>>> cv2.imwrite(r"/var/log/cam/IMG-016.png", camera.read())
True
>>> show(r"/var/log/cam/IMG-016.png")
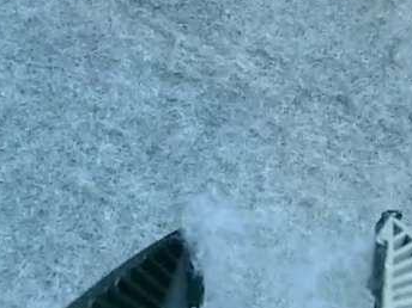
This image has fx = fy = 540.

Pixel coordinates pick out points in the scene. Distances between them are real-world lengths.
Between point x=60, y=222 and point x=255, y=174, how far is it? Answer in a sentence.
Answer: The actual distance between point x=255, y=174 and point x=60, y=222 is close to 6.5 cm.
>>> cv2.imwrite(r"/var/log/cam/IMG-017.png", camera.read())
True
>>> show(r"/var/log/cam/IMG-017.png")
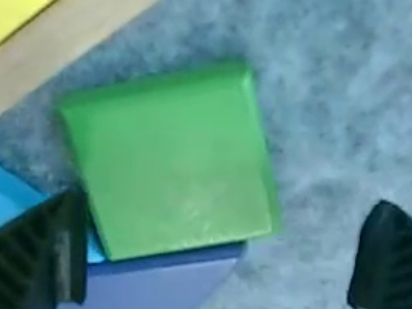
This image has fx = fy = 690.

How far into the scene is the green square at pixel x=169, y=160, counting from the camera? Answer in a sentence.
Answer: Along the camera's viewing axis, the green square at pixel x=169, y=160 is 12.6 cm out.
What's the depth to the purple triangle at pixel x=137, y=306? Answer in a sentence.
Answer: The purple triangle at pixel x=137, y=306 lies at roughly 14.6 cm from the camera.
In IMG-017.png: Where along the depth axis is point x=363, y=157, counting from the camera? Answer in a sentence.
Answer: Relative to the camera, point x=363, y=157 sits at a depth of 13.6 cm.
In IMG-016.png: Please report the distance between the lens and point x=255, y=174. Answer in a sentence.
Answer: Measured from the camera, point x=255, y=174 is 17.9 cm away.
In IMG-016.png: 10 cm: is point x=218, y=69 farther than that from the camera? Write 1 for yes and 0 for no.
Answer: 1
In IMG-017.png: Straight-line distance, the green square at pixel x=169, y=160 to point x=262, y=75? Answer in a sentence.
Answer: distance from the green square at pixel x=169, y=160 to point x=262, y=75 is roughly 2.3 cm
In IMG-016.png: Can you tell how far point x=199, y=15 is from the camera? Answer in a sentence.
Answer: Looking through the camera, point x=199, y=15 is about 19.3 cm away.
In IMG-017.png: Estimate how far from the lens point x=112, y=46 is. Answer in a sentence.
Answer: Point x=112, y=46 lies at roughly 12.4 cm from the camera.
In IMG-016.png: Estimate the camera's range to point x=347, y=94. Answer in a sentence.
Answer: By my estimate, point x=347, y=94 is 18.7 cm from the camera.
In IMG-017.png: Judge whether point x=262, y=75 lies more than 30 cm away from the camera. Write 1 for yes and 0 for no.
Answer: 0
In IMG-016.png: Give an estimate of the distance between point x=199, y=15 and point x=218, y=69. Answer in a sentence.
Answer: In the real scene, point x=199, y=15 and point x=218, y=69 are separated by 2.1 cm, point to point.
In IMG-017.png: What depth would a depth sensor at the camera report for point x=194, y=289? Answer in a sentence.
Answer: The depth of point x=194, y=289 is 14.4 cm.
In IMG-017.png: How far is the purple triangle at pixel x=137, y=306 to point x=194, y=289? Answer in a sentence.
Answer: The direct distance between the purple triangle at pixel x=137, y=306 and point x=194, y=289 works out to 1.3 cm.
